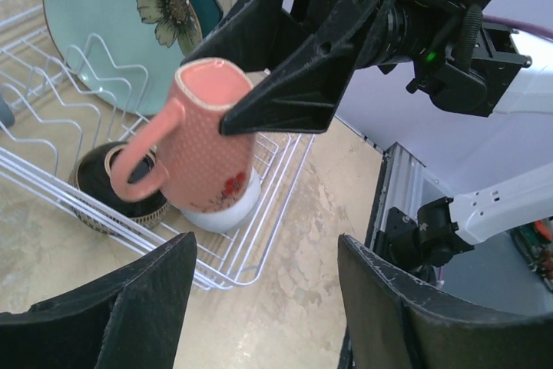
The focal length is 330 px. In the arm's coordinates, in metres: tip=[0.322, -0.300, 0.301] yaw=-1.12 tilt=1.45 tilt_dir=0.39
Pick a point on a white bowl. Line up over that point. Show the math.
White bowl: pixel (224, 221)
Where the gripper would land: (154, 339)
Gap right in the image ≈ 0.044 m
Gap up in the image ≈ 0.128 m
Image right, in the arm's axes = (cos(yaw), sin(yaw)) = (cos(-1.12), sin(-1.12)) = (0.436, -0.900)
Image up, in the arm's axes = (-sin(yaw), cos(yaw)) = (0.900, 0.436)
Move = gap right × image right + gap up × image up = 0.044 × (0.436, -0.900) + 0.128 × (0.900, 0.436) = (0.134, 0.016) m
Goal = tip + move = (0.322, -0.300) + (0.134, 0.016) = (0.456, -0.284) m
Distance to move = √(0.134² + 0.016²) = 0.135 m
Lined up before moving (within 0.02 m)? 0.135 ≥ 0.02, so no
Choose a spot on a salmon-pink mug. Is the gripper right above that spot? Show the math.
Salmon-pink mug: pixel (200, 174)
Where the gripper would land: (154, 339)
Gap right in the image ≈ -0.022 m, ignoring height (the point only appears right of the landing spot because of the viewpoint)
Gap up in the image ≈ 0.075 m
Image right, in the arm's axes = (cos(yaw), sin(yaw)) = (cos(-1.12), sin(-1.12)) = (0.436, -0.900)
Image up, in the arm's axes = (-sin(yaw), cos(yaw)) = (0.900, 0.436)
Move = gap right × image right + gap up × image up = -0.022 × (0.436, -0.900) + 0.075 × (0.900, 0.436) = (0.058, 0.052) m
Goal = tip + move = (0.322, -0.300) + (0.058, 0.052) = (0.380, -0.248) m
Distance to move = √(0.058² + 0.052²) = 0.078 m
Lined up (within 0.02 m)? 0.078 ≥ 0.02, so no
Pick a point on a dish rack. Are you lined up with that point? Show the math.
Dish rack: pixel (34, 81)
Where the gripper would land: (154, 339)
Gap right in the image ≈ -0.216 m
Gap up in the image ≈ 0.287 m
Image right, in the arm's axes = (cos(yaw), sin(yaw)) = (cos(-1.12), sin(-1.12)) = (0.436, -0.900)
Image up, in the arm's axes = (-sin(yaw), cos(yaw)) = (0.900, 0.436)
Move = gap right × image right + gap up × image up = -0.216 × (0.436, -0.900) + 0.287 × (0.900, 0.436) = (0.164, 0.320) m
Goal = tip + move = (0.322, -0.300) + (0.164, 0.320) = (0.486, 0.020) m
Distance to move = √(0.164² + 0.320²) = 0.360 m
Lined up (within 0.02 m)? 0.360 ≥ 0.02, so no
